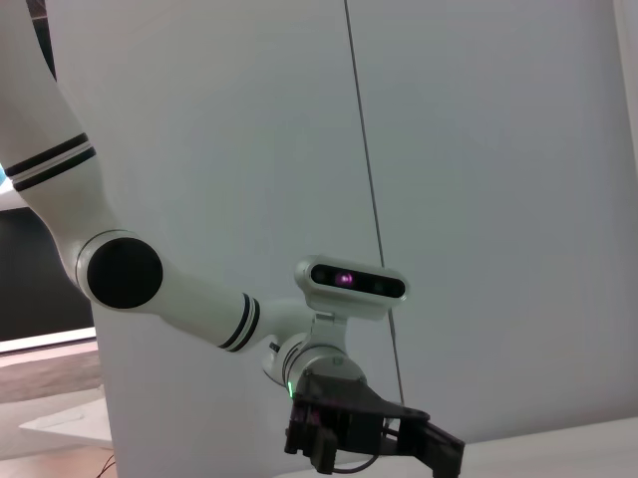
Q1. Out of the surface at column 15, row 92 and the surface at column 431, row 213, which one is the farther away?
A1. surface at column 431, row 213

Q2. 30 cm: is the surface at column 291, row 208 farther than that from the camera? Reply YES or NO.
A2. YES

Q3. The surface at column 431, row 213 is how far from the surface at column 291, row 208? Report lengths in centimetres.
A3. 19

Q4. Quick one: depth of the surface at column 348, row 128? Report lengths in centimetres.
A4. 79

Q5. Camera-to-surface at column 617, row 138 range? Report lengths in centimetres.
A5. 82

